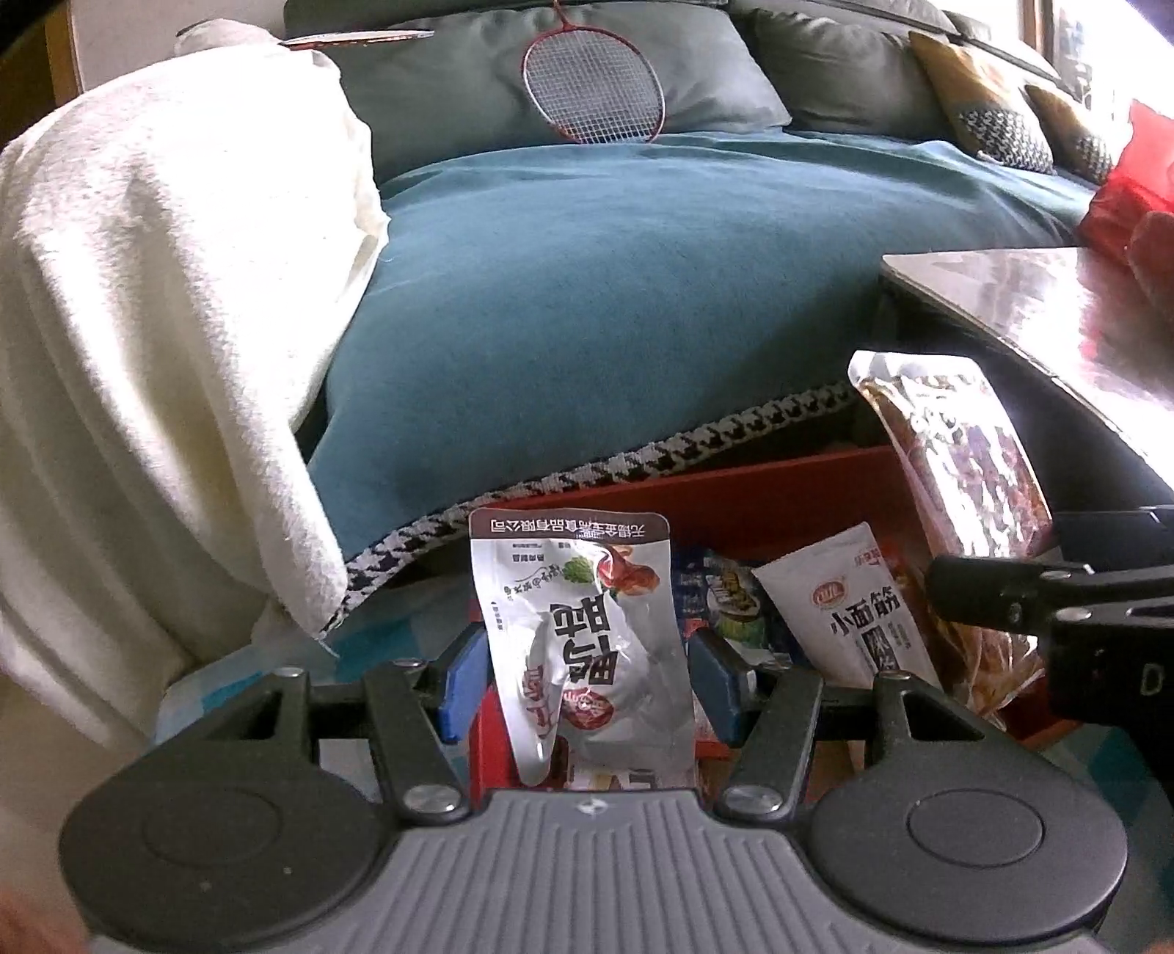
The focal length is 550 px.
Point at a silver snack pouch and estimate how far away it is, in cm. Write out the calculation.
Position in the image: (578, 630)
Opposite edges: (564, 509), (604, 777)
Apparent size = √((604 - 564)² + (777 - 509)²) = 271 px
Physical size ≈ 8.3 cm
Depth = focal length × physical size / apparent size = 550 × 8.3 / 271 = 16.8 cm
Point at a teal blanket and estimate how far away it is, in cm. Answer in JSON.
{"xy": [660, 294], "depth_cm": 27.6}
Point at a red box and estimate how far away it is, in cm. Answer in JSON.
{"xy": [778, 500], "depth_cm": 29.4}
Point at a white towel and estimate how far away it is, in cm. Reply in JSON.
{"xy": [146, 329], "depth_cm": 16.7}
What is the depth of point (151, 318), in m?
0.166
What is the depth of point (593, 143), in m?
0.588
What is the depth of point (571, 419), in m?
0.275
